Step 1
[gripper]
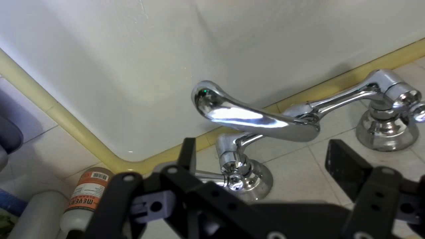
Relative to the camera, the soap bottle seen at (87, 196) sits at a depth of 444 millimetres.
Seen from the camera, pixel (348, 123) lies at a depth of 388 millimetres.
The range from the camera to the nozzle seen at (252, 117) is 217 millimetres.
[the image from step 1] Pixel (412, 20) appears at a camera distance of 430 millimetres.
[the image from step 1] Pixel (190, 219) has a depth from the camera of 97 millimetres.
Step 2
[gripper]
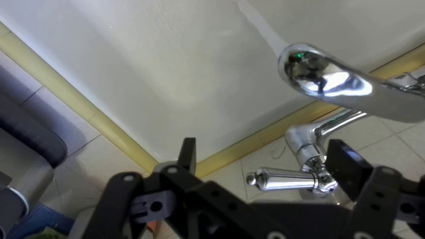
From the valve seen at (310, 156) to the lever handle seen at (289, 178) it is 37 millimetres.
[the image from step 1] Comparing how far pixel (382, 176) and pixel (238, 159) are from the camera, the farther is pixel (238, 159).
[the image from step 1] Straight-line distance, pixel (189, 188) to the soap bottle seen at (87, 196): 428 millimetres.
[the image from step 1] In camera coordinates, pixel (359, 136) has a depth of 360 millimetres.
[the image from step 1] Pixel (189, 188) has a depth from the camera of 96 millimetres.
